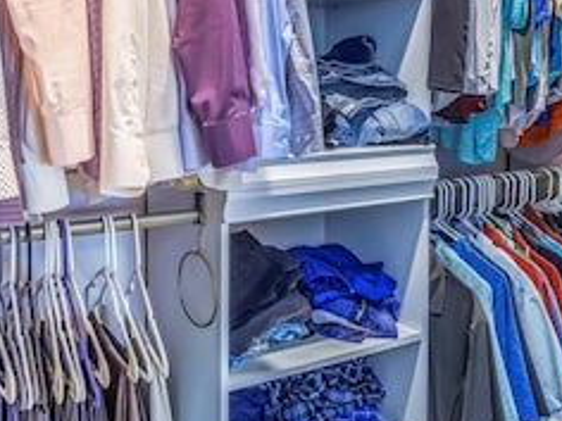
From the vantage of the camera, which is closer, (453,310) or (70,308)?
(70,308)

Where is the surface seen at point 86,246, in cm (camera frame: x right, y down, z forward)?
(-43, 7, 152)

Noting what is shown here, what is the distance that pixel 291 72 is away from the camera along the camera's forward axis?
1.20 m

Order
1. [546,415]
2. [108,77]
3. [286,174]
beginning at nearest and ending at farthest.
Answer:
1. [108,77]
2. [286,174]
3. [546,415]

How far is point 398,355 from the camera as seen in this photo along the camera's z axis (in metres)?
1.76

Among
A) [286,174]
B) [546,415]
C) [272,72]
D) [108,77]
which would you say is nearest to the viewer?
[108,77]

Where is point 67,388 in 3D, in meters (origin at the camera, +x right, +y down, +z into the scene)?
(-0.37, 0.30, 1.24)

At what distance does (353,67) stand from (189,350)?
2.37ft

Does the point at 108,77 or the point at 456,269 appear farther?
the point at 456,269

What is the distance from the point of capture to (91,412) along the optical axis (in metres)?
1.26

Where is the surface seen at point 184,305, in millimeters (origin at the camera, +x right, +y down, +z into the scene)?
(-208, 196, 1504)

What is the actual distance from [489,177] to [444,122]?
32 centimetres

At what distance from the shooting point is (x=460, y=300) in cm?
168

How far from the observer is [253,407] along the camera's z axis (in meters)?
1.67

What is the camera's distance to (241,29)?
3.60ft

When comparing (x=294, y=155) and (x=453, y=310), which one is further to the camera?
(x=453, y=310)

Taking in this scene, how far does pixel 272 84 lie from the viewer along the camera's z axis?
1152 mm

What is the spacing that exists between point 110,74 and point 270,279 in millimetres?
713

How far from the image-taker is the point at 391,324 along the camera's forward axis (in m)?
1.68

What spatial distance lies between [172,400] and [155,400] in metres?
0.27

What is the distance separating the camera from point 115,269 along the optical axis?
1.47 metres

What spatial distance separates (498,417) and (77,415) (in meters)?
0.92

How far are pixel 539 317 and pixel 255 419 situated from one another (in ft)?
2.27
